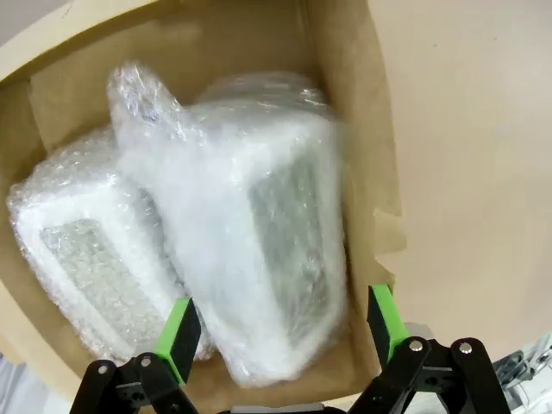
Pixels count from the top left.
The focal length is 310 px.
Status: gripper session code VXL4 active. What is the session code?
The code is VXL4.
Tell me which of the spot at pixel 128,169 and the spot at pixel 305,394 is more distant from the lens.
the spot at pixel 305,394
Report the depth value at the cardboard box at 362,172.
130 mm
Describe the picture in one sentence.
A gripper with green-lined black fingers is over an open cardboard box holding two white items in clear bubble wrap.
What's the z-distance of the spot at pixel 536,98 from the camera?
178 mm
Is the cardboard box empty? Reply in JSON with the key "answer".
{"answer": "no"}
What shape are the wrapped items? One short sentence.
They are roughly rectangular blocks.
